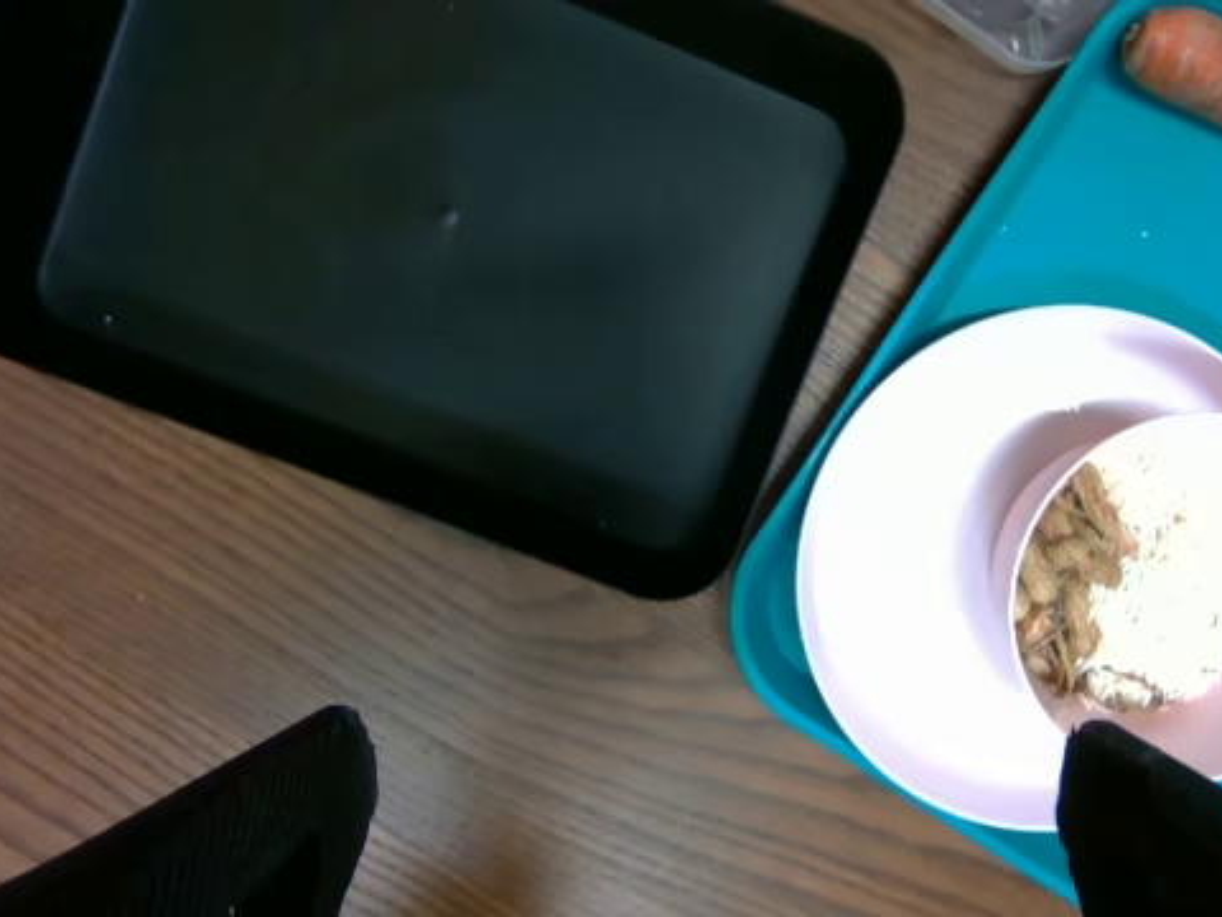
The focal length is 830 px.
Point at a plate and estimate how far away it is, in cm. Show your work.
Position in the image: (1050, 378)
Opposite edges: (872, 760), (1127, 313)
Span in pixels = sqrt((1127 - 872)^2 + (760 - 313)^2) = 515 px
Physical span: about 17.8 cm
Depth = focal length * physical span / span in pixels = 830 * 17.8 / 515 = 28.7 cm
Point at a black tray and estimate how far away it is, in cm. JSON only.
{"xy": [431, 238], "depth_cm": 28.7}
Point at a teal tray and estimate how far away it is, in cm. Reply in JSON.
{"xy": [1139, 215], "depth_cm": 29.6}
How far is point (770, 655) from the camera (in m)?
0.299
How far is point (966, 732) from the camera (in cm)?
30.6
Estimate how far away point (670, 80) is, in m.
0.285
